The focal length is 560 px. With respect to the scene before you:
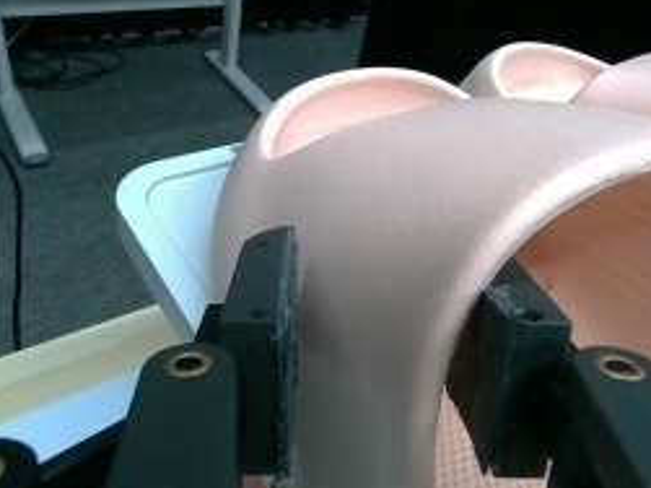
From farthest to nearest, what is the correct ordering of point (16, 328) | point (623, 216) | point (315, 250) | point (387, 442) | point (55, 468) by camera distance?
point (16, 328) → point (623, 216) → point (315, 250) → point (387, 442) → point (55, 468)

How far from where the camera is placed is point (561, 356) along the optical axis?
75 mm

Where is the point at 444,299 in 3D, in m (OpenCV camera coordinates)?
(0.018, 0.008, 0.084)

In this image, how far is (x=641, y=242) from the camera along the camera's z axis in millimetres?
164

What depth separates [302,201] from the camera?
0.14 meters

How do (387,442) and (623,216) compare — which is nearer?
(387,442)

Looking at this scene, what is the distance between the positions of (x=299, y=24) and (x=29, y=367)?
7.890 ft

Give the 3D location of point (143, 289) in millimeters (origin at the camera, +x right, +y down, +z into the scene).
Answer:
(-411, 103, 1270)

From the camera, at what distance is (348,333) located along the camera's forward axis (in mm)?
96

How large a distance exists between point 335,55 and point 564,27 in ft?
4.13

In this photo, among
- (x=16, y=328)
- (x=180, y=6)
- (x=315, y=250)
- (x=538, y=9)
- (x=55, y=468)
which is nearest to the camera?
(x=55, y=468)

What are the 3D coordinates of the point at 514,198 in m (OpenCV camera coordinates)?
(0.029, -0.007, 0.085)

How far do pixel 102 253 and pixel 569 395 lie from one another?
1.37 meters

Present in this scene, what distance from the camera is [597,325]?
0.572 feet

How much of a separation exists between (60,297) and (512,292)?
4.199ft

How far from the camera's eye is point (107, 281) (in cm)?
126.5

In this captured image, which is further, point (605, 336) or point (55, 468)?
point (605, 336)

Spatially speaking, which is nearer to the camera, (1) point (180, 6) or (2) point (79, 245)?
(2) point (79, 245)

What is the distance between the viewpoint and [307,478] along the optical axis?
10.5 centimetres

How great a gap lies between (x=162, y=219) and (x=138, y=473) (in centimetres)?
12.9

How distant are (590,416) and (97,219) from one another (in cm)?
146.0

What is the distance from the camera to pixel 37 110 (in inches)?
66.32

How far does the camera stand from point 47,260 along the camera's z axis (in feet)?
4.17
